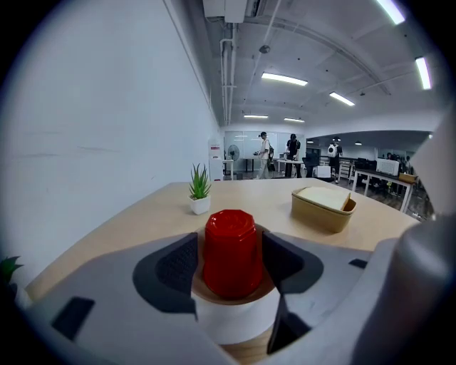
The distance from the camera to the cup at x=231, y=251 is 7.8 centimeters.
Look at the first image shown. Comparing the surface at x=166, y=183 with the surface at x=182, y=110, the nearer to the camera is the surface at x=166, y=183.
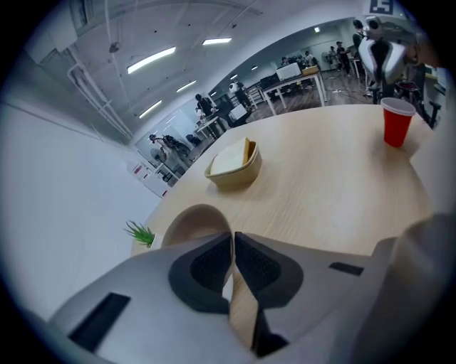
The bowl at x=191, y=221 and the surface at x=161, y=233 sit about 31.3 centimeters from each other.
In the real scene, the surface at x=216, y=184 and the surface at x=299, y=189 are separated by 21.8 centimeters, point to point.
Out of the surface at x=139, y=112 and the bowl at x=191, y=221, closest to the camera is the bowl at x=191, y=221.
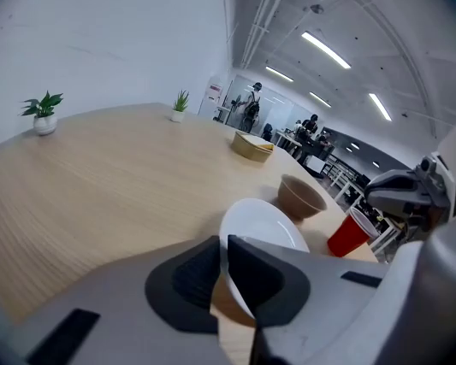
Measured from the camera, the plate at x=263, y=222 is 17.3 centimeters away.
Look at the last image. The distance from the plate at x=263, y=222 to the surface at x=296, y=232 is 5.7 centimeters.
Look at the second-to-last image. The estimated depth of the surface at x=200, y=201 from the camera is 33.6 centimeters.
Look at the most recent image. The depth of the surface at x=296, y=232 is 17.9 centimeters.
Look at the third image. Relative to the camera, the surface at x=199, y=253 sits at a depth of 7.5 centimeters.
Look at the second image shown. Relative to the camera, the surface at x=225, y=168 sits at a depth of 27.9 centimeters.
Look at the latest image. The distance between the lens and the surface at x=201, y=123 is 60.7 centimeters.
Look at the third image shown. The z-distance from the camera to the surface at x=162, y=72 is 65.8 centimeters.
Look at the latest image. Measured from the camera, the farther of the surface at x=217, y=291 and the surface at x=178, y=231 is the surface at x=178, y=231.
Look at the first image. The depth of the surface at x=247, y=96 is 360.4 centimeters.
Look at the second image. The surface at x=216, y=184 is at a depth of 31.7 centimeters.
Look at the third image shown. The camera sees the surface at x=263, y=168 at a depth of 41.9 centimeters.
